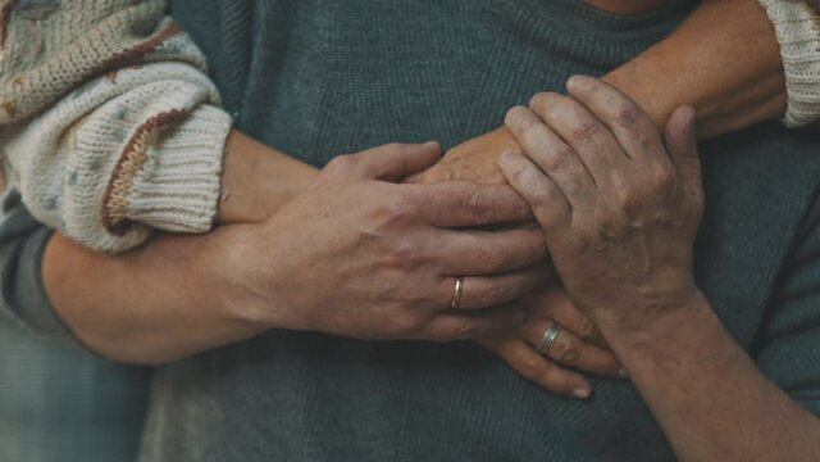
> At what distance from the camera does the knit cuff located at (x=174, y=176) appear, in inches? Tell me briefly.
Measured from the camera, the knit cuff located at (x=174, y=176) is 38.5 in away.
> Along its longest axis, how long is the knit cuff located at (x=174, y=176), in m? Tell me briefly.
The span of the knit cuff located at (x=174, y=176) along its longest direction is 0.095 m.
